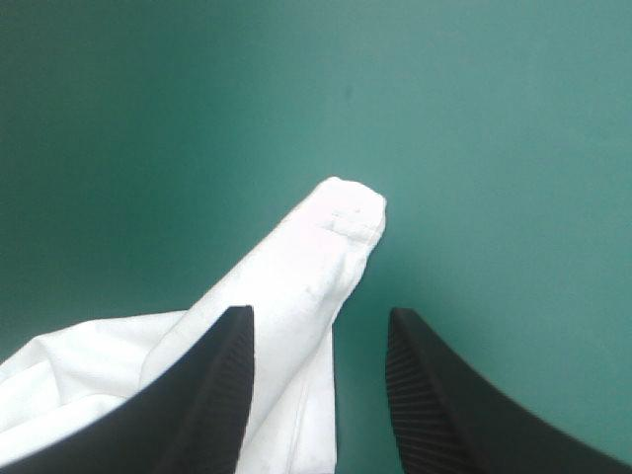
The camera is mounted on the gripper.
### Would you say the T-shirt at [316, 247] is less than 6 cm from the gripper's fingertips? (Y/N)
N.

